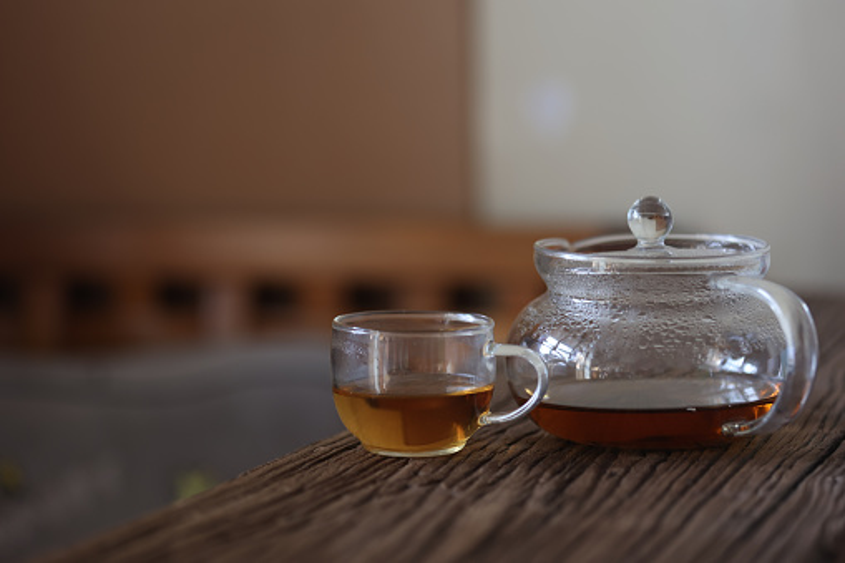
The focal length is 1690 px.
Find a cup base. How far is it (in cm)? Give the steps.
Location: (415, 454)
Edges: (367, 450), (462, 449)
Size in pixels = √((462 - 367)² + (450 - 449)²) = 95 px
Real size ≈ 4.3 cm
Depth = focal length × real size / size in pixels = 1690 × 4.3 / 95 = 76.5 cm
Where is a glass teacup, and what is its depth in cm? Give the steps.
Location: (420, 379)
Edges: (332, 376), (547, 381)
Size in pixels = √((547 - 332)² + (381 - 376)²) = 215 px
Real size ≈ 9.5 cm
Depth = focal length × real size / size in pixels = 1690 × 9.5 / 215 = 74.7 cm
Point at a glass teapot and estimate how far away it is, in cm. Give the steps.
Location: (664, 337)
Edges: (512, 328), (817, 351)
Size in pixels = √((817 - 512)² + (351 - 328)²) = 306 px
Real size ≈ 13.9 cm
Depth = focal length × real size / size in pixels = 1690 × 13.9 / 306 = 76.8 cm
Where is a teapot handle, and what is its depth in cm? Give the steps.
Location: (791, 354)
Edges: (777, 284), (784, 424)
Size in pixels = √((784 - 777)² + (424 - 284)²) = 140 px
Real size ≈ 6.4 cm
Depth = focal length × real size / size in pixels = 1690 × 6.4 / 140 = 77.3 cm
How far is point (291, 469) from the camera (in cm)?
74.0
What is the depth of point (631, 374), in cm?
75.7
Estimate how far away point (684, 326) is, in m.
0.761
